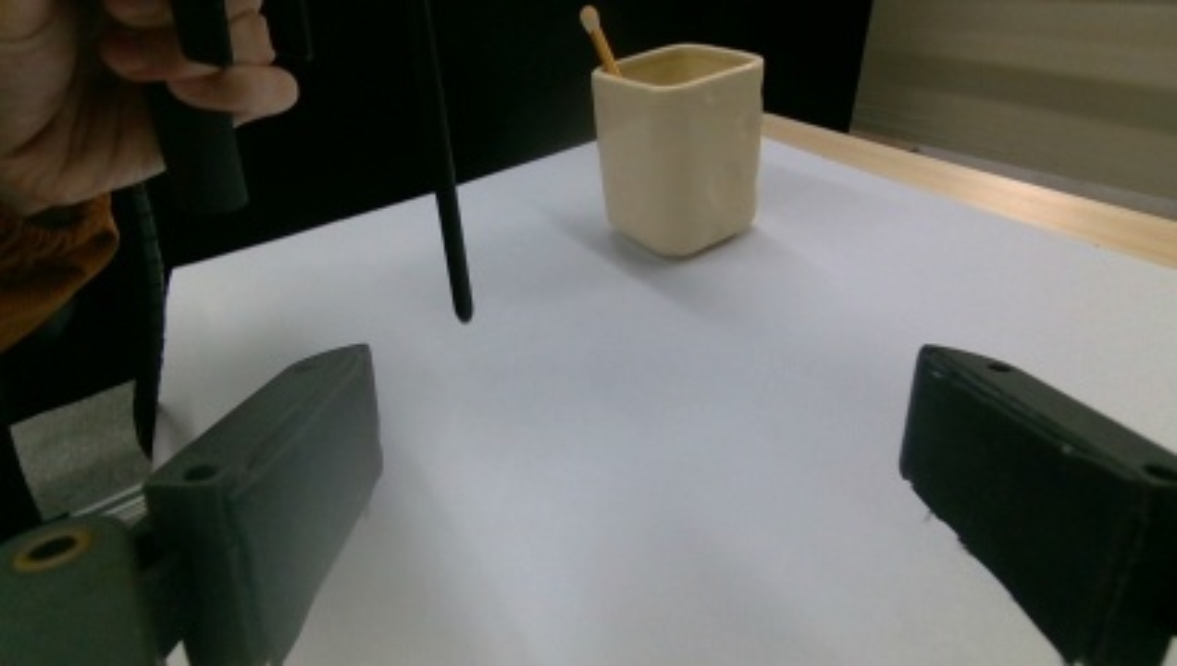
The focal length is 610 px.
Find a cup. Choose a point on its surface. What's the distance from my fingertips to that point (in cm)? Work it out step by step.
Where the fingertips would meet: at (635, 367), depth: about 11.2 cm
Cup: at (675, 109), depth: about 32.6 cm
Ahead = object depth - fingertip depth = 32.6 - 11.2 = 21.4 cm
Right of the fingertips: about 3.9 cm
Down from the fingertips: about -12.7 cm
Total distance = sqrt(ahead^2 + right^2 + down^2) = sqrt(21.4^2 + 3.9^2 + (-12.7)^2) = 25.2 cm
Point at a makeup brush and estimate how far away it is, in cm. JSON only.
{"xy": [606, 62], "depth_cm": 36.9}
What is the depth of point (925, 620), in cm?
19.0
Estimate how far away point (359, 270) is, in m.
0.439
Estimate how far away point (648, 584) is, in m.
0.213
